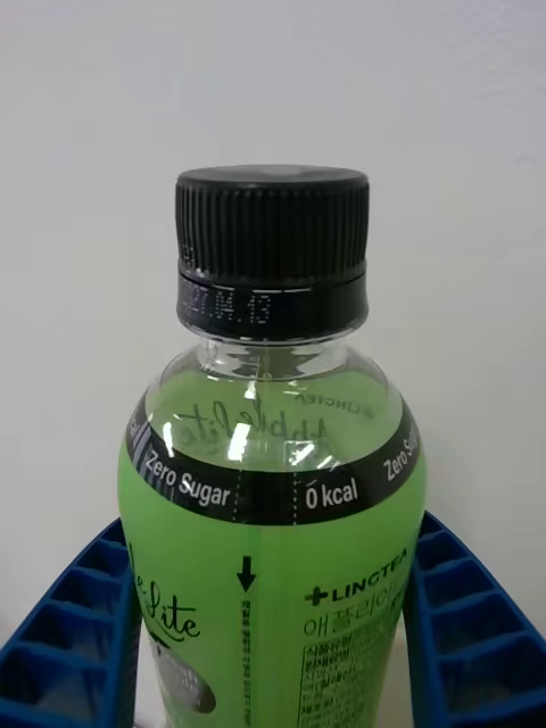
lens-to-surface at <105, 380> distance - 29.5 cm
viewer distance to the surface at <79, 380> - 30.3 cm
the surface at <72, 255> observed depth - 27.8 cm
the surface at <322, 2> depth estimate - 19.5 cm
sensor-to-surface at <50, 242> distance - 28.1 cm
